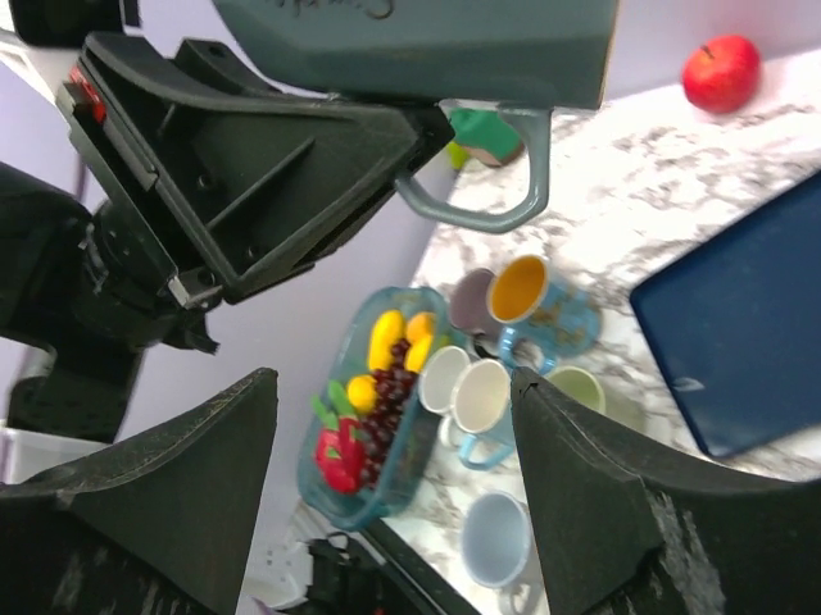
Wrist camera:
Operator: Give the lateral move that would center the gripper on the mug at column 543, row 310. No need to be exact. Don't use digits.
Robot: right fifteen centimetres
Operator: If the gripper moves 20 centimetres in the direction it points, is it still short of the mug at column 543, row 310, or not? Answer yes or no.
Robot: yes
